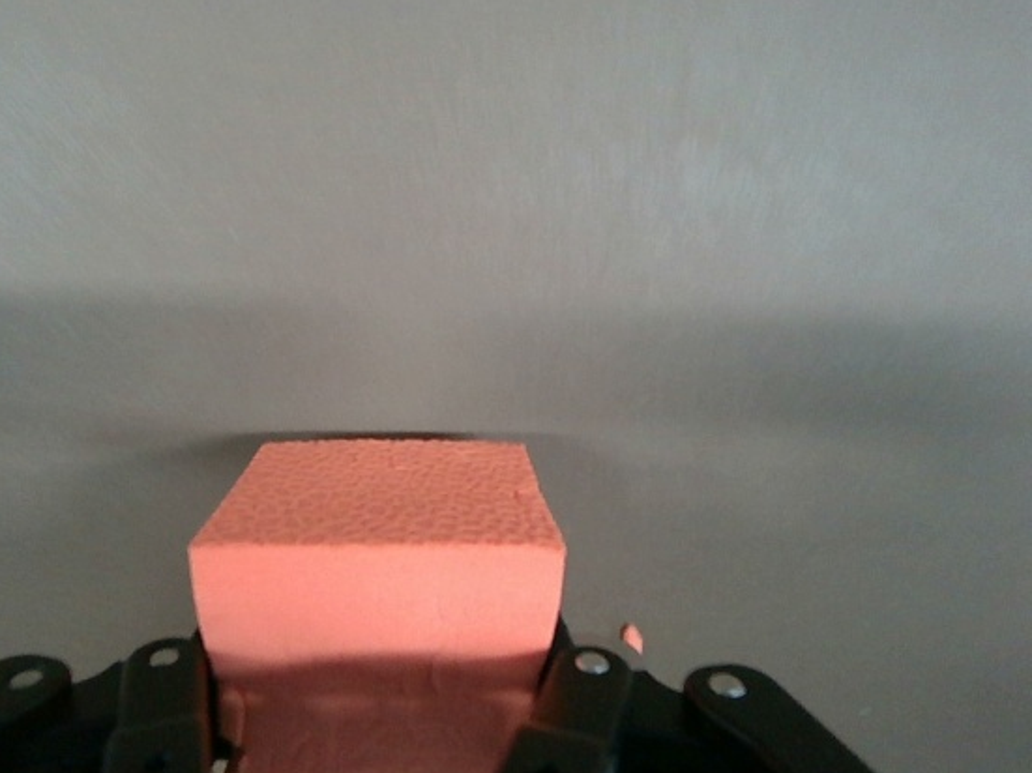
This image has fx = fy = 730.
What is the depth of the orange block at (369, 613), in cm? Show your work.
True size ≈ 6.0 cm
Opposite edges: (199, 613), (557, 613)
Size in the image = 557 - 199 = 358 px
Distance from the camera = focal length * true size / size in the image = 730 * 6.0 / 358 = 12.2 cm
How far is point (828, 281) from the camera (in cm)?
19.2
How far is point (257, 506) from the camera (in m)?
0.135
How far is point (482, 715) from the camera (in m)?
0.128
